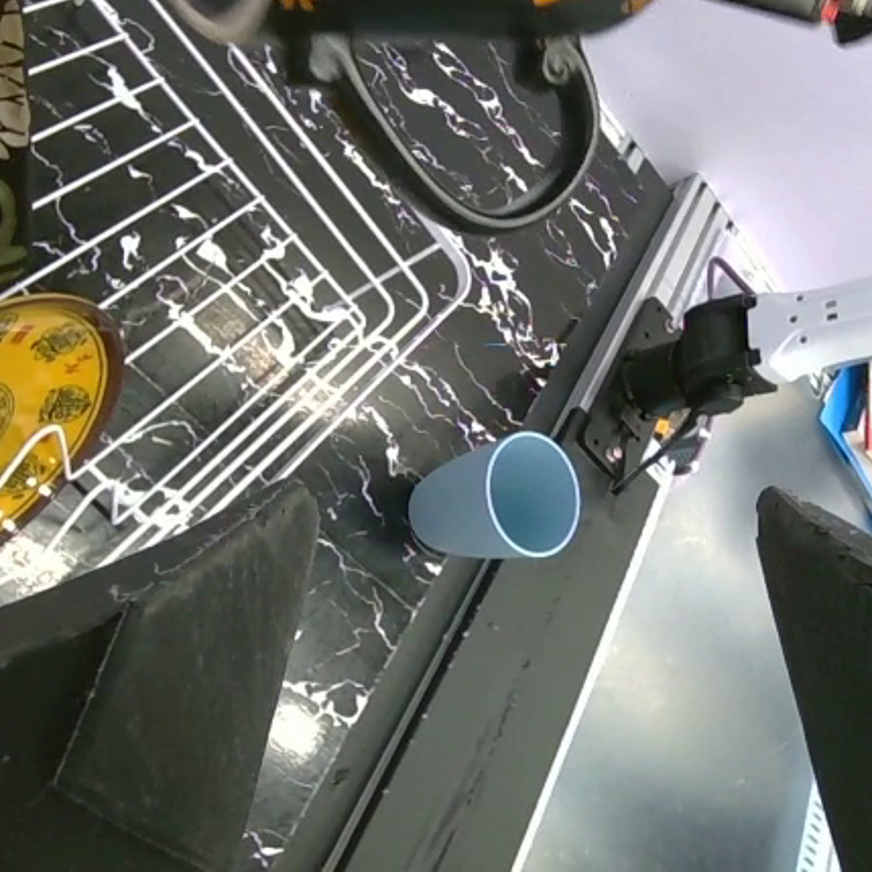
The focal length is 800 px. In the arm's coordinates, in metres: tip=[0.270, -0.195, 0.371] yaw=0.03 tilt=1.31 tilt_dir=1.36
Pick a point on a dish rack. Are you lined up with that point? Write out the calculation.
Dish rack: pixel (267, 318)
Spot straight below the gripper: (62, 606)
Offset right in the picture ≈ 0.082 m
Offset up in the picture ≈ 0.188 m
Picture right, in the arm's axes = (cos(yaw), sin(yaw)) = (cos(0.03), sin(0.03)) = (1.000, 0.030)
Picture up, in the arm's axes = (-sin(yaw), cos(yaw)) = (-0.030, 1.000)
Move = offset right * picture right + offset up * picture up = 0.082 * (1.000, 0.030) + 0.188 * (-0.030, 1.000) = (0.076, 0.190) m
Goal = tip + move = (0.270, -0.195) + (0.076, 0.190) = (0.346, -0.005) m
Length of the move = sqrt(0.076^2 + 0.190^2) = 0.205 m
Lined up (within 0.02 m)? 0.205 >= 0.02, so no
